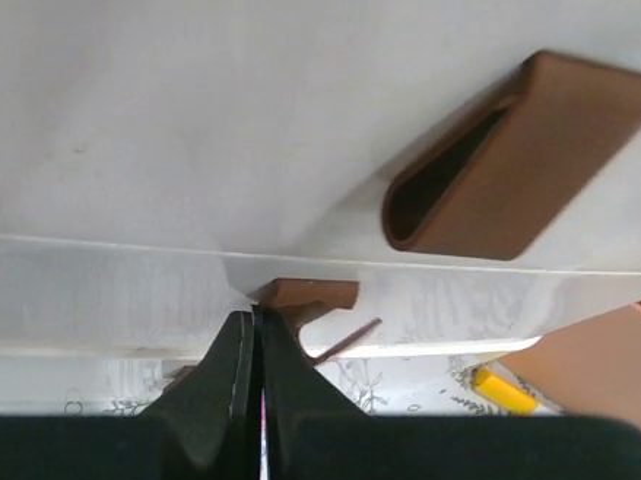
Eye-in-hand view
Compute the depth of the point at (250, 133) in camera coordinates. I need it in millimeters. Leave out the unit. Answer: 83
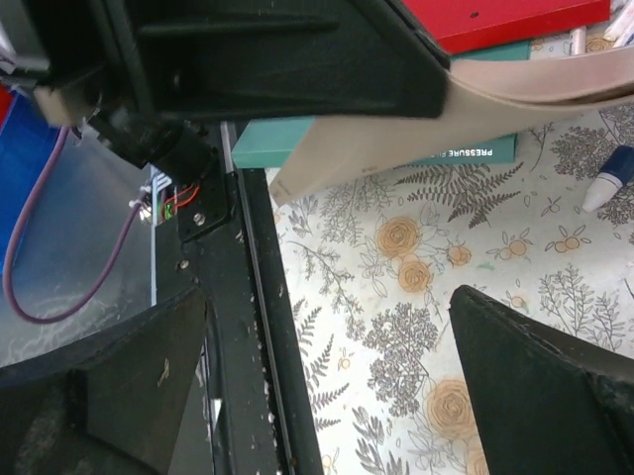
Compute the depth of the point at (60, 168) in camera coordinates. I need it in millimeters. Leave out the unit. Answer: 742
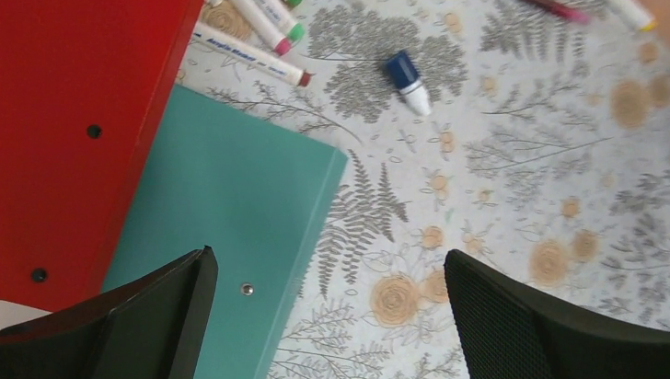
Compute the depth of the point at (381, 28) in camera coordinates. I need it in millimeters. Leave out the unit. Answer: 306
